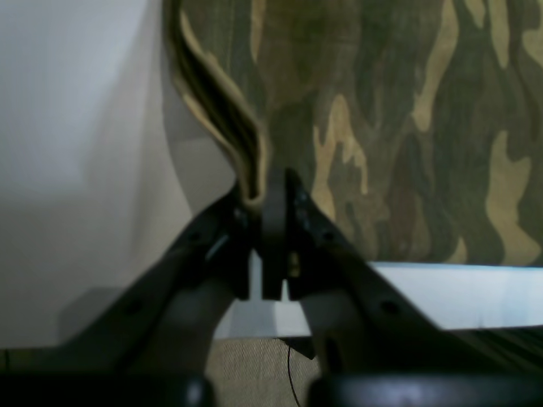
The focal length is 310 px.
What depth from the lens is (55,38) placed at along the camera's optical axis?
0.113 m

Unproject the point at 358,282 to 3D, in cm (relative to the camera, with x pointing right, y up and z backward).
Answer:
(1.9, -1.8, -6.9)

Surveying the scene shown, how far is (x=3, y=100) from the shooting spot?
11.2 centimetres

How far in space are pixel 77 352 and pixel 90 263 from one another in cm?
7.2

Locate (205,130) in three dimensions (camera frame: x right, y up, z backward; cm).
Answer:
(-2.5, 2.7, -11.4)

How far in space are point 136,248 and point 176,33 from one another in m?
0.082

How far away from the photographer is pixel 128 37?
4.51 inches

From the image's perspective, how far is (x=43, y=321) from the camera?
4.47 inches

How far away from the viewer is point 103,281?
0.114 meters

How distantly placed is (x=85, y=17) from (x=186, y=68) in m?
0.043

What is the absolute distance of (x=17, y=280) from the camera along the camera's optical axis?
113mm

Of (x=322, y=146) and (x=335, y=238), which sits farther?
(x=322, y=146)

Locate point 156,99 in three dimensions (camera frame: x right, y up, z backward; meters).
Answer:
(-0.043, 0.039, -0.115)

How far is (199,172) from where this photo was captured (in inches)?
4.57

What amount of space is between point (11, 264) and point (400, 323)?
13.4 cm

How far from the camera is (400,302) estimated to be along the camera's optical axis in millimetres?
64

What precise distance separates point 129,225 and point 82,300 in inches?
1.34

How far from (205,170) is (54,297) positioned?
74mm

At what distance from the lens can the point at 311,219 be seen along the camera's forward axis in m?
0.093
